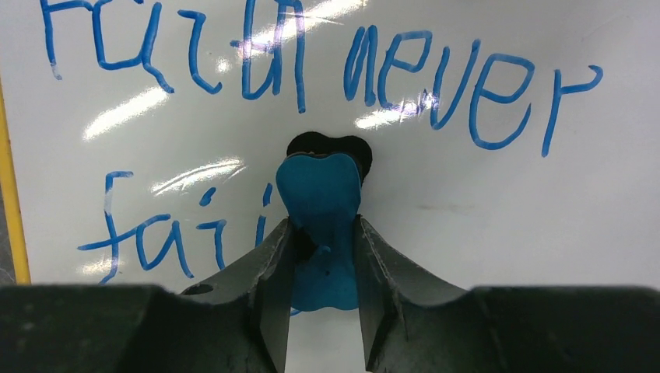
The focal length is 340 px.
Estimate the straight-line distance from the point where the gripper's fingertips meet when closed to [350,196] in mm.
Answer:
21

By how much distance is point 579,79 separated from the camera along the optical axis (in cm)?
14.9

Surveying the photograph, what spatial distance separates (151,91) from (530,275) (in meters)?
0.20

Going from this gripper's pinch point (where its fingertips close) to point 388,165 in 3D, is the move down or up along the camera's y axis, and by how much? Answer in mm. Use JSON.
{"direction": "up", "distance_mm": 27}

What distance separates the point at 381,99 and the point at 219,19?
0.251 ft

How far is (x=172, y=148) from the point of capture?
0.500 feet

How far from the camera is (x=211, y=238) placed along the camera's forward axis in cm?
16.4

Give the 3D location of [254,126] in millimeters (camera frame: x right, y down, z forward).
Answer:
(-33, -28, 151)

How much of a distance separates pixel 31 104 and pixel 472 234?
211mm

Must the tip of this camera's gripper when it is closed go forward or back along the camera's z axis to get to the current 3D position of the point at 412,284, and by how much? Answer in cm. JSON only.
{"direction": "back", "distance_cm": 7.3}

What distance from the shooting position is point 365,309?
103 millimetres

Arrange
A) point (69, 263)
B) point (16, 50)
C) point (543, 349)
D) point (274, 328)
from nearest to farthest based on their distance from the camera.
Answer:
point (543, 349), point (274, 328), point (16, 50), point (69, 263)

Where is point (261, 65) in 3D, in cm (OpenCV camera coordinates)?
(-2.9, -5.3, 14.5)

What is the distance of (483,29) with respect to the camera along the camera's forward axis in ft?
0.47

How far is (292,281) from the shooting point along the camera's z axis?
0.423 ft

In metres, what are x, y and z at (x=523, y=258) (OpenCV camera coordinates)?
(0.099, 0.036, 0.169)

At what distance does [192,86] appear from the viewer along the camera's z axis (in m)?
0.15

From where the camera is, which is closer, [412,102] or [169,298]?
[169,298]

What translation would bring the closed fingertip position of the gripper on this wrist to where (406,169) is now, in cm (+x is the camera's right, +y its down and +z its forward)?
(3.8, -2.5, 0.8)

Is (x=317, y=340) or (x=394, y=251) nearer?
(x=394, y=251)

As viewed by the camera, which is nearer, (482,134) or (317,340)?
(482,134)

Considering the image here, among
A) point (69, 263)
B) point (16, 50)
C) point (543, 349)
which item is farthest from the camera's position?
point (69, 263)

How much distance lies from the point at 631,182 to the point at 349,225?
0.459ft

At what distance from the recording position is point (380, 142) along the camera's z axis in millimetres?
154

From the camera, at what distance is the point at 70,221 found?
6.29 inches

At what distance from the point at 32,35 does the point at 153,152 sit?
6.6cm
